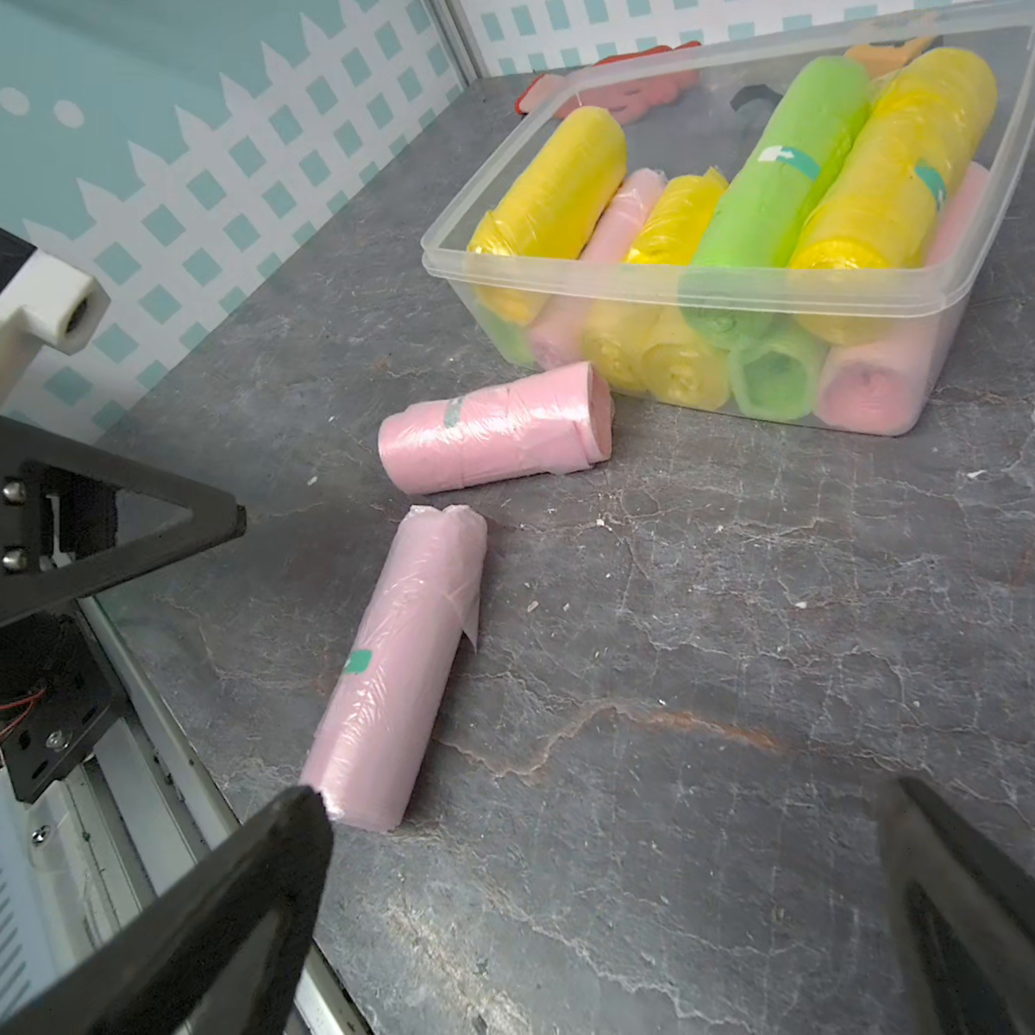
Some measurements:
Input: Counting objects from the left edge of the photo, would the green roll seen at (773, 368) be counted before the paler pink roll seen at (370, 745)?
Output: no
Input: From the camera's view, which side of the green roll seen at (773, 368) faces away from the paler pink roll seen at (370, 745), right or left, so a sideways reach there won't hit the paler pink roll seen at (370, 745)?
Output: right
